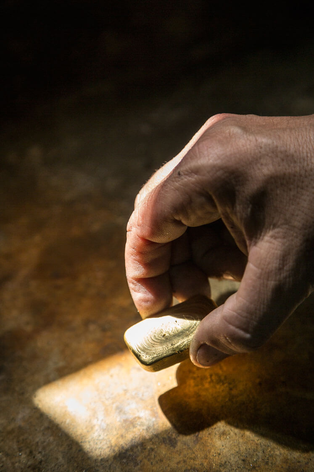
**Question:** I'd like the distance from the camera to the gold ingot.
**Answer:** ~23.6 cm

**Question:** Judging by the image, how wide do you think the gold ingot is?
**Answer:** ~2.4 cm

